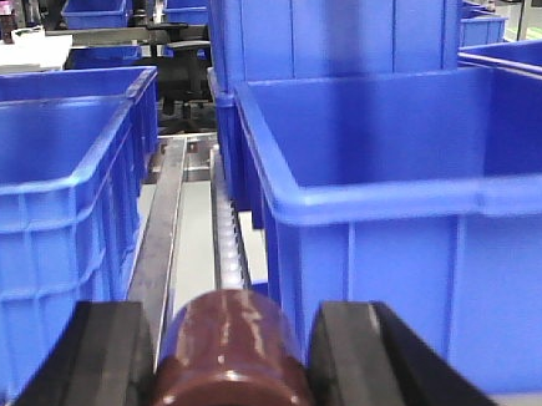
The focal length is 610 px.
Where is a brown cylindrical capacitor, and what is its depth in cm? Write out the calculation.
Pixel: (231, 379)
Edge pixels: (152, 392), (310, 392)
Apparent span = 310 - 152 = 158 px
Physical span ≈ 2.2 cm
Depth = focal length · physical span / apparent span = 610 · 2.2 / 158 = 8.5 cm
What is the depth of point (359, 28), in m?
0.82
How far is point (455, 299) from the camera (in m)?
0.38
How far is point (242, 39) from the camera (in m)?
0.82
